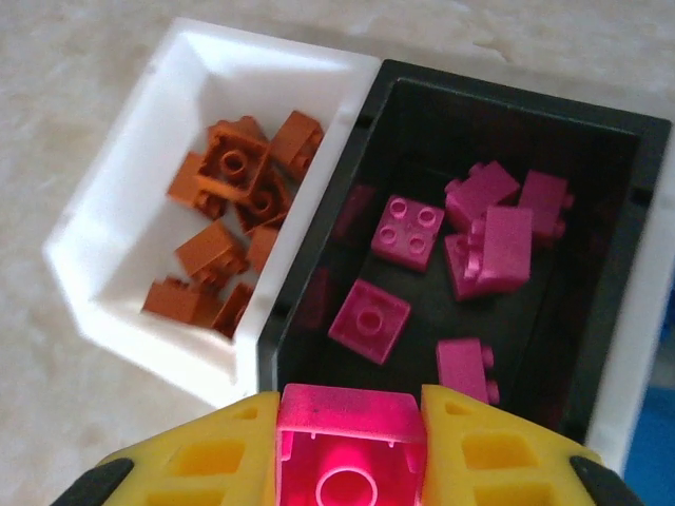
The actual distance between the spot at (18,424) and the spot at (450,92) is close to 32.1 cm.
From where the picture was taken, the spot at (565,247) is about 20.4 cm away.
For the spot at (329,268) versus the spot at (558,428), closer to the camera is the spot at (558,428).
The spot at (450,92) is at a depth of 17.9 cm.
The distance from the spot at (558,428) to the spot at (538,137) is 12.0 cm.
The spot at (78,354) sits 26.8 cm from the camera.
Of the spot at (538,137) and the spot at (18,424), the one with the larger depth is the spot at (18,424).
